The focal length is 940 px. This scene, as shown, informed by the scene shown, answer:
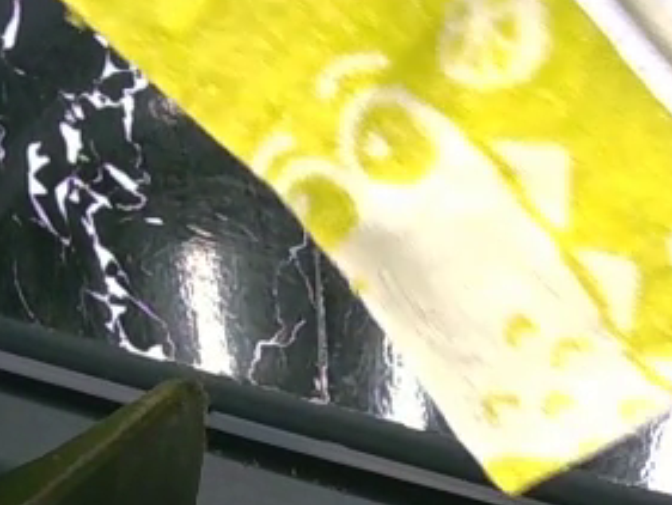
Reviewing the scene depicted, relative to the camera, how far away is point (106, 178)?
1.043ft

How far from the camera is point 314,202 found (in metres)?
0.28

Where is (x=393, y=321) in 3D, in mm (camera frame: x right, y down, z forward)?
(17, 20, 270)

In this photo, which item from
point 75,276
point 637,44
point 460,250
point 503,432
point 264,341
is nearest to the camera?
point 637,44

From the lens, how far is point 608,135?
0.718 feet

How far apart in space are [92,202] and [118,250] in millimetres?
19

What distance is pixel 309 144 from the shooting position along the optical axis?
26.9 cm

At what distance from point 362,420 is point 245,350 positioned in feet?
0.16

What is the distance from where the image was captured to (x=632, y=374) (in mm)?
255

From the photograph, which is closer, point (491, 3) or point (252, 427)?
point (491, 3)

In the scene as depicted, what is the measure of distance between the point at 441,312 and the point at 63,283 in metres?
0.16

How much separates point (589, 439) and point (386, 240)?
8.5 cm

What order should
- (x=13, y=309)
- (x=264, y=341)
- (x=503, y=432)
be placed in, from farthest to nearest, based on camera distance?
(x=13, y=309)
(x=264, y=341)
(x=503, y=432)

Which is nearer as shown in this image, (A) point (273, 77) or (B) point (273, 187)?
(A) point (273, 77)

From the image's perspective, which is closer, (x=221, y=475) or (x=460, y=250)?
(x=460, y=250)

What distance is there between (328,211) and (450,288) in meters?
0.04

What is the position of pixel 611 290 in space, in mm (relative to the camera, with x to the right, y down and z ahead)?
(70, 10, 233)

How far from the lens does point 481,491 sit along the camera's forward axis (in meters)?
0.34

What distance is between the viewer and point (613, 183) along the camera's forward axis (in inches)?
8.73

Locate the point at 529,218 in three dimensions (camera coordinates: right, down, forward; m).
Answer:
(0.050, -0.009, 0.239)

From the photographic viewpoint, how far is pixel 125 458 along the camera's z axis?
11.8 centimetres

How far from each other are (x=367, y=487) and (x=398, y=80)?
174mm

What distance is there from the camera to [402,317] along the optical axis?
0.27 meters
